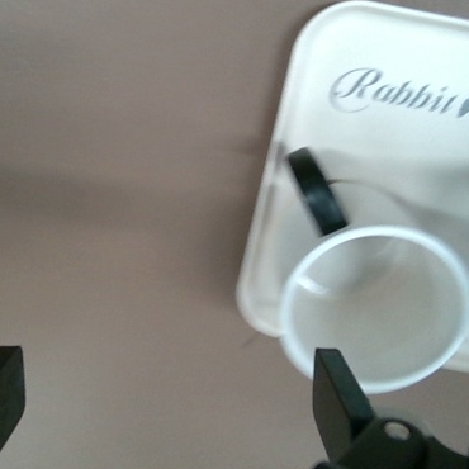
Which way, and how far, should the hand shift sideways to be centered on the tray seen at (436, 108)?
Right 15.2 centimeters.
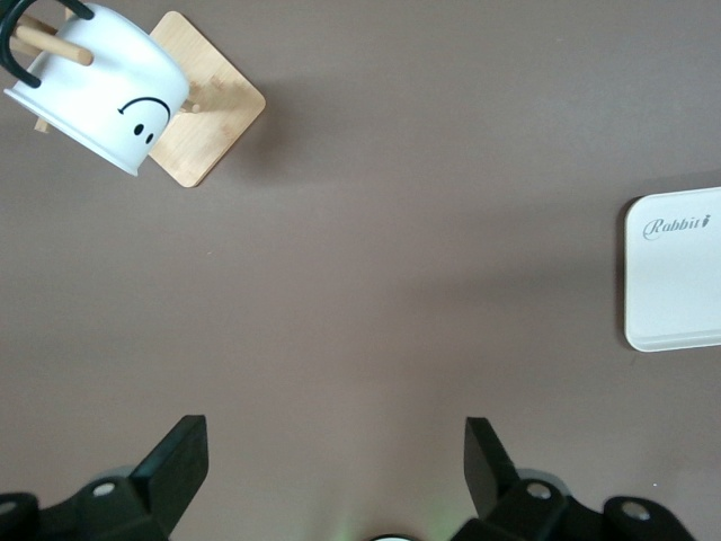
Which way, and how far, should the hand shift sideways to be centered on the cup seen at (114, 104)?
Left 16.1 centimeters.
